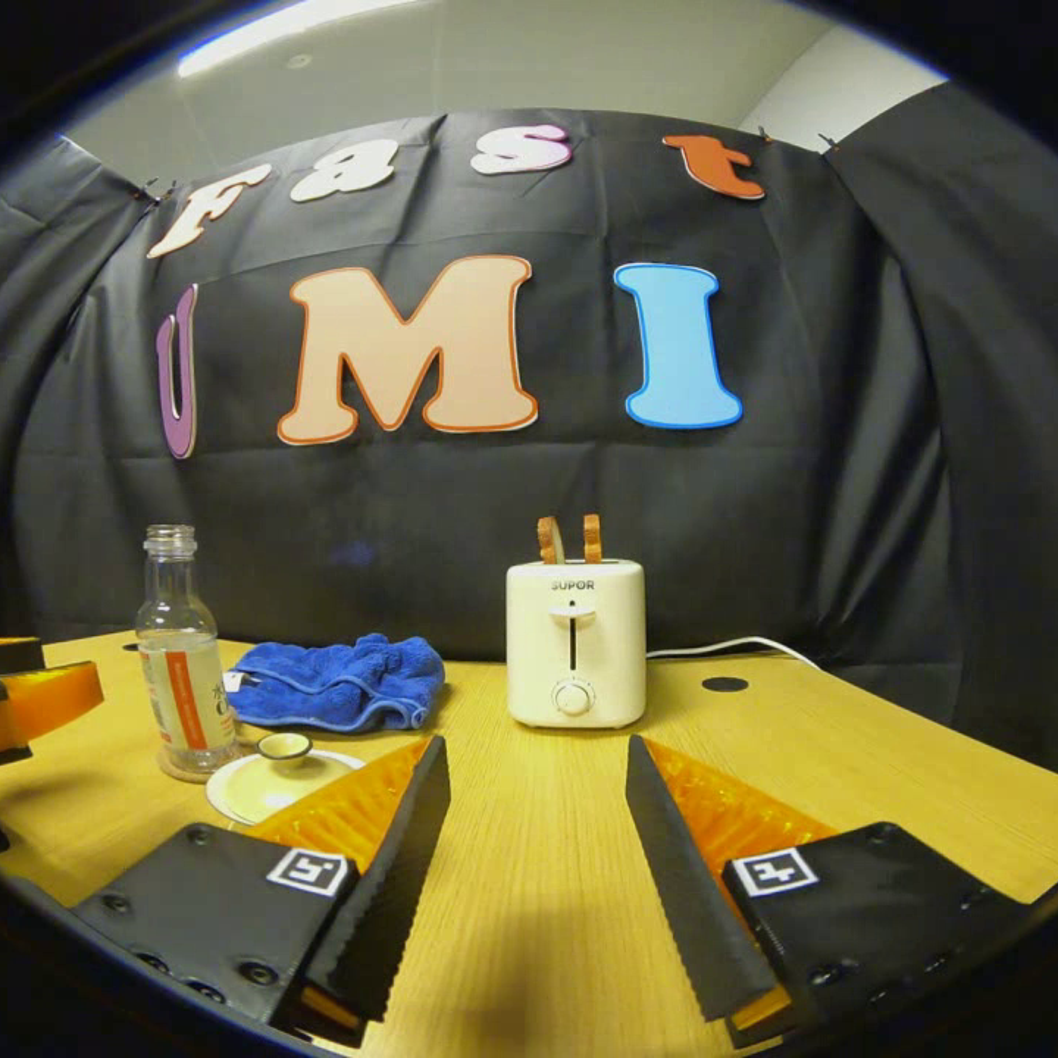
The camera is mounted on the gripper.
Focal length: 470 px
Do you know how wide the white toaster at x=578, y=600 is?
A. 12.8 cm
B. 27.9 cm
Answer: A
